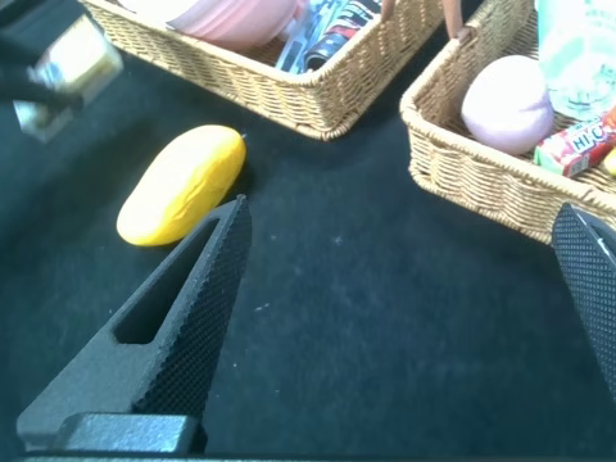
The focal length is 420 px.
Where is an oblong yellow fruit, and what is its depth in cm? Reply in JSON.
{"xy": [189, 177], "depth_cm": 31.9}
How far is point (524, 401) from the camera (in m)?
0.235
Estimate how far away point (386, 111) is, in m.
0.370
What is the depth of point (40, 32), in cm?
56.1
